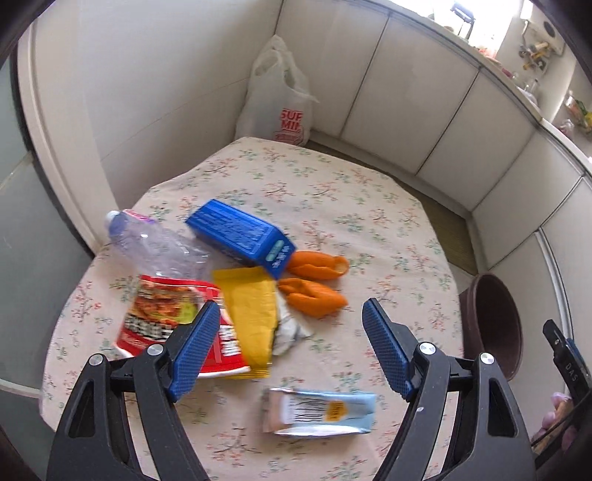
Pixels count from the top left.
### Quick one: depth of pixel x=303, y=373?
A. 36.2 cm
B. 23.7 cm
B. 23.7 cm

### Quick one: depth of pixel x=365, y=220?
A. 108.3 cm
B. 66.1 cm
C. 40.3 cm
D. 177.4 cm
C. 40.3 cm

### Quick one: depth of pixel x=254, y=176?
A. 80.3 cm
B. 314.5 cm
C. 159.0 cm
D. 40.6 cm
D. 40.6 cm

### Quick one: depth of pixel x=236, y=269?
A. 170.3 cm
B. 27.6 cm
C. 50.6 cm
D. 92.8 cm
B. 27.6 cm

### Quick one: depth of pixel x=174, y=298?
A. 26.7 cm
B. 17.5 cm
B. 17.5 cm

### Quick one: depth of pixel x=244, y=127?
A. 158.6 cm
B. 76.3 cm
B. 76.3 cm

### Can you tell how far pixel x=290, y=229 is from the camera?
A. 20.7 cm
B. 35.4 cm
B. 35.4 cm

